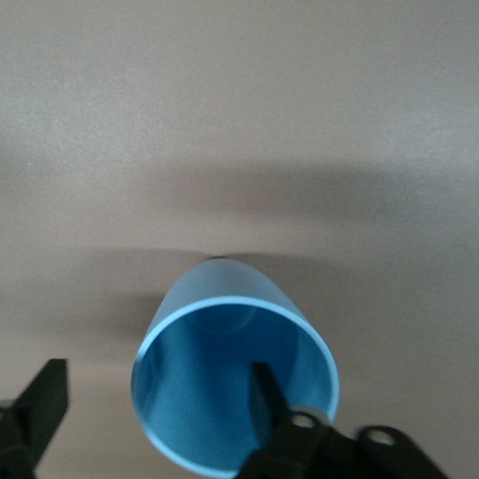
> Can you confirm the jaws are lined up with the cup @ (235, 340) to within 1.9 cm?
no
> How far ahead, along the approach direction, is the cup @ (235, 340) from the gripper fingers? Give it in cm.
8.0 cm
